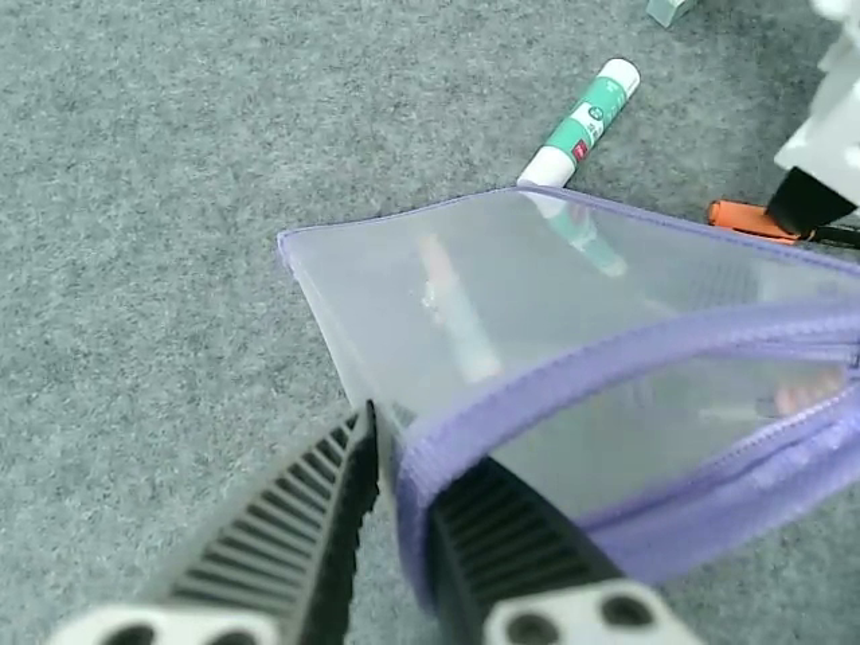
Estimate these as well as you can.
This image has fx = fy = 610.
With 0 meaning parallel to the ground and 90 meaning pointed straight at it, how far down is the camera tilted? roughly 75 deg
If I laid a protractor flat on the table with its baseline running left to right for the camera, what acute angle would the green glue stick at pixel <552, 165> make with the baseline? roughly 53 deg
